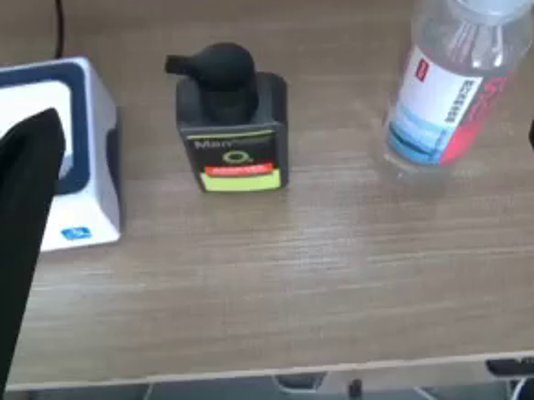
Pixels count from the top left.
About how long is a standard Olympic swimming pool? 50 meters
Does the black pump bottle seen at 232,131 surpass 0.09m in width? (Y/N) N
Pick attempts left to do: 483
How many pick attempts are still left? 483 pick attempts
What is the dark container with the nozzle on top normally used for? It is normally used to dispense a liquid, such as a wash or lotion, by pressing the top.
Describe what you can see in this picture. Several items stand on a brownish wood-grain surface: a white and dark blue device on the left, a black pump bottle in the middle, and a clear plastic bottle with a colorful label on the right. Dark shapes show at the left and right edges, and the front edge of the surface runs along the bottom.
